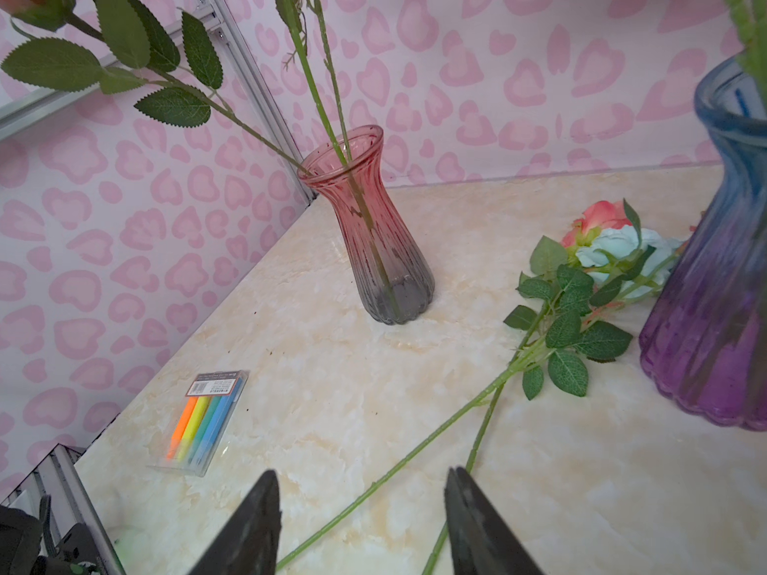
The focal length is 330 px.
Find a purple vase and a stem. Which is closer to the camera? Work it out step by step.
Purple vase: pixel (741, 330), depth: about 20.3 cm
Stem: pixel (507, 374), depth: about 33.0 cm
Depths: 20.3 < 33.0
Closer to the camera: purple vase
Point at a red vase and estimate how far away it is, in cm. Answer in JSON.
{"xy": [391, 270], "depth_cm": 40.0}
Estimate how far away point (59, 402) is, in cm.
58.0
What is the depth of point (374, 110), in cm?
65.8
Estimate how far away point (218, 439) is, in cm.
44.3
